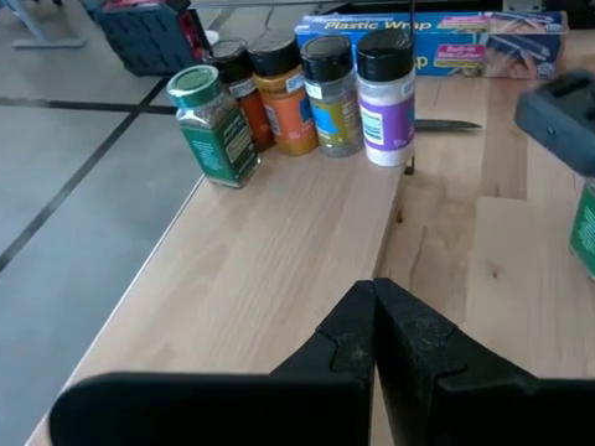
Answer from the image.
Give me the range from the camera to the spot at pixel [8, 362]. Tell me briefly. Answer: The estimated depth of the spot at pixel [8, 362] from the camera is 137.6 centimetres.
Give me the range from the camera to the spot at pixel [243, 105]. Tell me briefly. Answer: The estimated depth of the spot at pixel [243, 105] from the camera is 38.5 centimetres.
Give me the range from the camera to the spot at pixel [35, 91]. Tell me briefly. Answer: The estimated depth of the spot at pixel [35, 91] from the camera is 262.1 centimetres.
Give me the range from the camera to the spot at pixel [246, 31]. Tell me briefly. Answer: The estimated depth of the spot at pixel [246, 31] from the camera is 251.1 centimetres.
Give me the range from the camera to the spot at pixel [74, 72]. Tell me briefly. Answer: The estimated depth of the spot at pixel [74, 72] from the camera is 266.9 centimetres.
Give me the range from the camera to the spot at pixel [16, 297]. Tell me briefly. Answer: The estimated depth of the spot at pixel [16, 297] from the camera is 155.4 centimetres.
